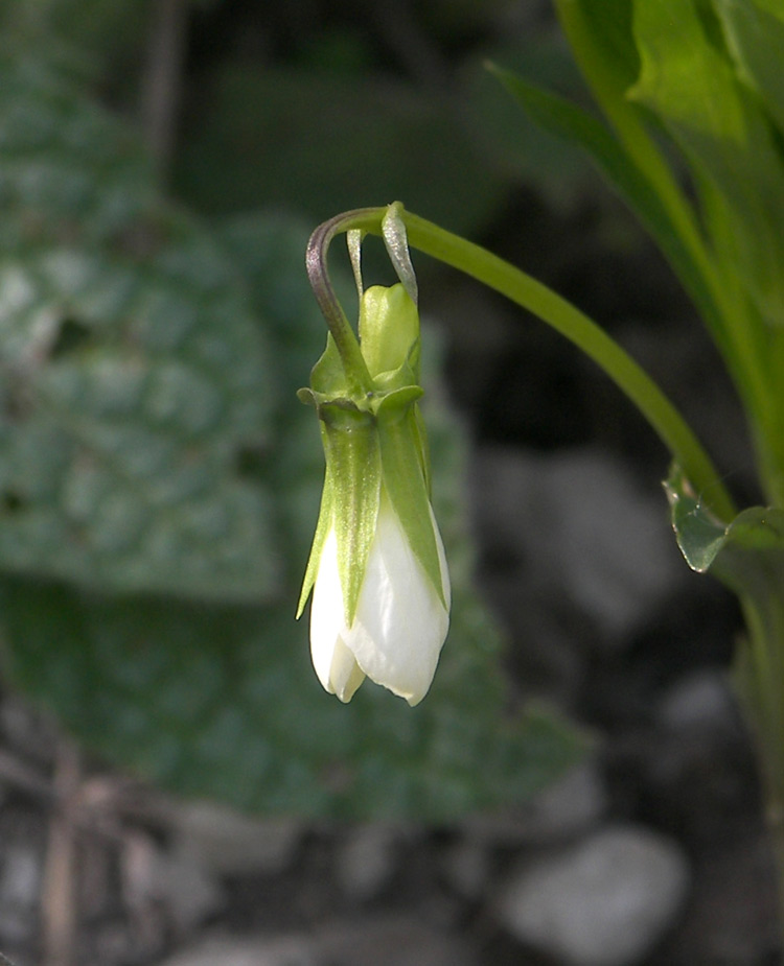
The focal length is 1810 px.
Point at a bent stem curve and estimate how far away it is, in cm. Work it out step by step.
Pixel: (562, 325)
Endpoints: (359, 209), (735, 510)
Size in the image = sqrt((735 - 359)^2 + (510 - 209)^2) = 482 px
Actual size: about 2.8 cm
Distance from the camera = focal length * actual size / size in the image = 1810 * 2.8 / 482 = 10.5 cm
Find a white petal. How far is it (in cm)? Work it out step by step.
Pixel: (398, 613)
Endpoints: (386, 496), (409, 703)
Size in the image = sqrt((409 - 386)^2 + (703 - 496)^2) = 208 px
Actual size: about 1.1 cm
Distance from the camera = focal length * actual size / size in the image = 1810 * 1.1 / 208 = 9.6 cm
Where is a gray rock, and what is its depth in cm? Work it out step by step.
Pixel: (579, 533)
Endpoints: (479, 453), (661, 599)
Size in the image = sqrt((661 - 479)^2 + (599 - 453)^2) = 233 px
Actual size: about 2.5 cm
Distance from the camera = focal length * actual size / size in the image = 1810 * 2.5 / 233 = 19.4 cm
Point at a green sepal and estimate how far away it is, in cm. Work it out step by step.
Pixel: (352, 493)
Endpoints: (348, 407), (352, 620)
Size in the image = sqrt((352 - 348)^2 + (620 - 407)^2) = 213 px
Actual size: about 1.2 cm
Distance from the camera = focal length * actual size / size in the image = 1810 * 1.2 / 213 = 10.2 cm
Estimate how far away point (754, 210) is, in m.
0.113
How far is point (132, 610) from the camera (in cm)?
15.7
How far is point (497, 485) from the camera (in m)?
0.193
